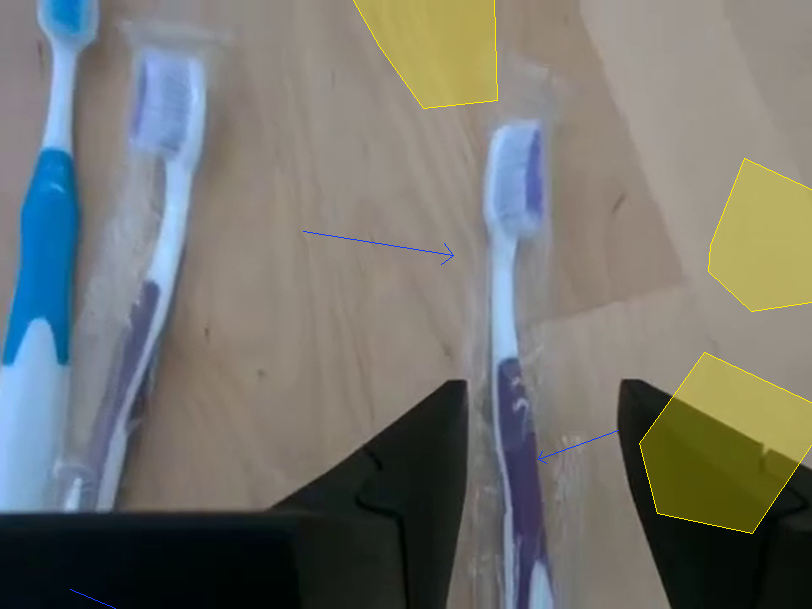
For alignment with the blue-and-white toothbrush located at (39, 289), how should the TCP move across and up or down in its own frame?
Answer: 13.0 centimeters left; 1.0 centimeters up.
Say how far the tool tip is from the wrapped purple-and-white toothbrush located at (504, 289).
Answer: Roughly 5.0 centimeters.
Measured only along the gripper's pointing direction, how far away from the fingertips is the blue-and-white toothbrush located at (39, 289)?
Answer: Roughly 3.9 centimeters.
